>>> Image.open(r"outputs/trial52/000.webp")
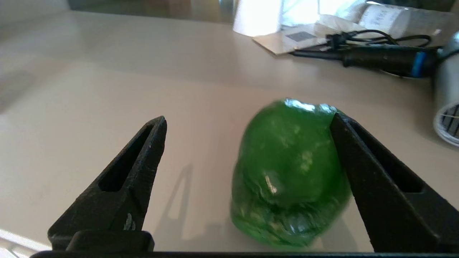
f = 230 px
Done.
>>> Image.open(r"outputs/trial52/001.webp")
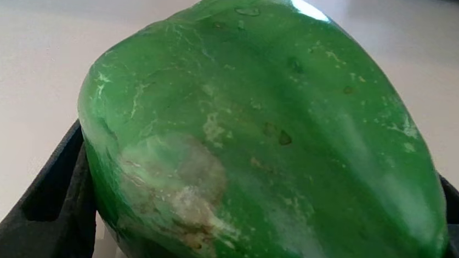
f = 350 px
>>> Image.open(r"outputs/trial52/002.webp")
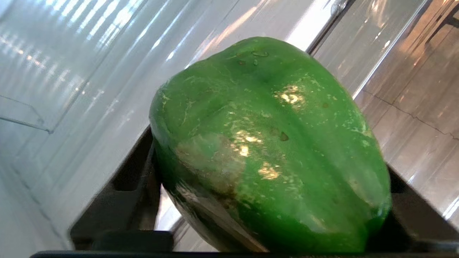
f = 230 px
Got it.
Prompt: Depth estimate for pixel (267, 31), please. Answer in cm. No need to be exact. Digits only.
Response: 25

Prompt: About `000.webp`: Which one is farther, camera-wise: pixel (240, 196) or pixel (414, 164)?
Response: pixel (414, 164)

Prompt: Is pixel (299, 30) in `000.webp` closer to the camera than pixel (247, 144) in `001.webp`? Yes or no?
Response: no

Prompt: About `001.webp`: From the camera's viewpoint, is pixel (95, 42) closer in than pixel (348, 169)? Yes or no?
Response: no

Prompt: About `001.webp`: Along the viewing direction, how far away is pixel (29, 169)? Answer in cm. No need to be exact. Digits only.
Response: 16

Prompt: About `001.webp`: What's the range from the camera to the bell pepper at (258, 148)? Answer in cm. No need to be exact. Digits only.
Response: 6

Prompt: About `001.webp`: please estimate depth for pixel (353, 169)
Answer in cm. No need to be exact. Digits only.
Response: 7

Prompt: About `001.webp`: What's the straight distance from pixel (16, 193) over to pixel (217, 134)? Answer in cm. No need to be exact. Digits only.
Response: 13

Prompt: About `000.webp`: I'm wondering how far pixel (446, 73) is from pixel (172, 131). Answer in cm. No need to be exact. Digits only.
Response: 30

